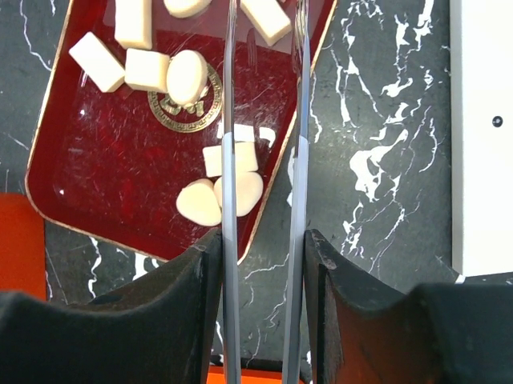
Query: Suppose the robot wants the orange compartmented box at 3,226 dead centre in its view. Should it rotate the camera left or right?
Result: left
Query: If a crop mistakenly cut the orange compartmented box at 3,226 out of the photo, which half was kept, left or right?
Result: right
